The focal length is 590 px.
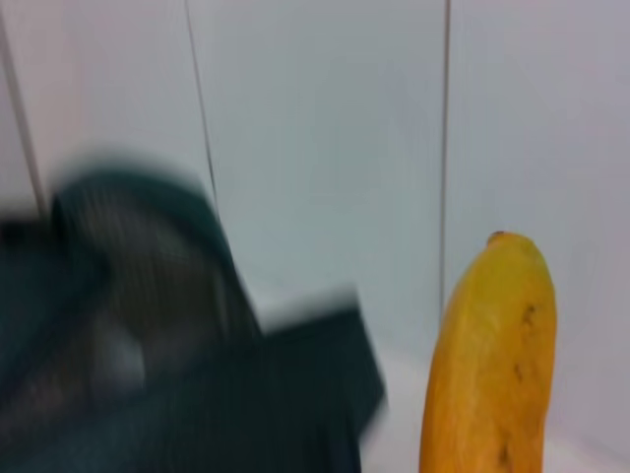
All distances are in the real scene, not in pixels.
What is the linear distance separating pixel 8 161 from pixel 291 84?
0.920m

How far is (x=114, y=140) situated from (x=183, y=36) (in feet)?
1.077

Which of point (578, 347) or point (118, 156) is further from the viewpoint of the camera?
point (118, 156)

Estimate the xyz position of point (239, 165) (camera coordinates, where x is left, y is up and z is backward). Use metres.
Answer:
(0.100, 0.090, -0.726)

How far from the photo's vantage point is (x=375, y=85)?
51.6 cm

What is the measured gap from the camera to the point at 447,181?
491 millimetres

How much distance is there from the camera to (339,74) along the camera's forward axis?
544 mm

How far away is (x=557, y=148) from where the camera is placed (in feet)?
1.347

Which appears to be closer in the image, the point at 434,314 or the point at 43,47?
the point at 434,314

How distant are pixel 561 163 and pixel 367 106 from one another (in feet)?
0.602

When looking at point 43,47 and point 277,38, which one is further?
point 43,47

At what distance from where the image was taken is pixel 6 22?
3.849 ft

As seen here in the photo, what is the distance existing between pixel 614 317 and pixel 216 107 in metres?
0.496

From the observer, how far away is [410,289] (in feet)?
1.866

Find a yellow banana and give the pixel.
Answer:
(492, 364)

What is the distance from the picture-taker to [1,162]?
4.159ft

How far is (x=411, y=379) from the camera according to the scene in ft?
1.864

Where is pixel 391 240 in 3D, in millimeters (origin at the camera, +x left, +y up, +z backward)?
(-66, -2, -567)
